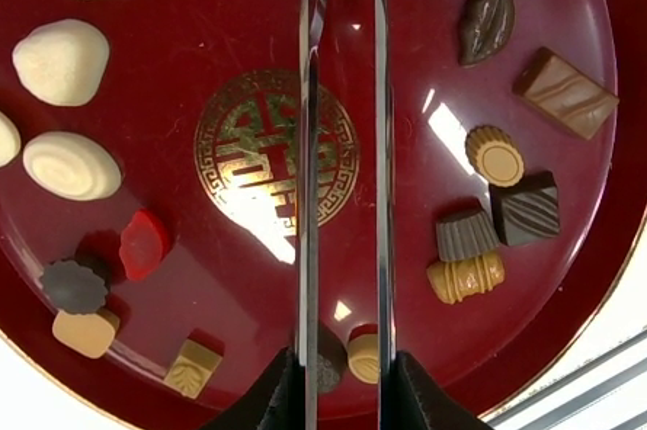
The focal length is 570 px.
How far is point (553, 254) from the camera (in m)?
0.26
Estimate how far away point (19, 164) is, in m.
0.25
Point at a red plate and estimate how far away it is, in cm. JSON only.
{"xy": [202, 31], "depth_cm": 22.0}
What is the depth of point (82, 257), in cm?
25.4
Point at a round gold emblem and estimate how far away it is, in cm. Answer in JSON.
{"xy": [244, 140], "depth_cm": 23.8}
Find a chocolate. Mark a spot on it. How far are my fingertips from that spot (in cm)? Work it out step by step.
Where the fingertips would meet: at (344, 365), depth ≈ 14.9 cm
Chocolate: at (551, 84), depth ≈ 21.0 cm
Ahead = object depth − fingertip depth = 21.0 − 14.9 = 6.1 cm
Right of the fingertips ≈ 7.5 cm
Down from the fingertips ≈ -9.6 cm
Straight-line distance = √(ahead² + right² + down²) = √(6.1² + 7.5² + (-9.6)²) = 13.6 cm
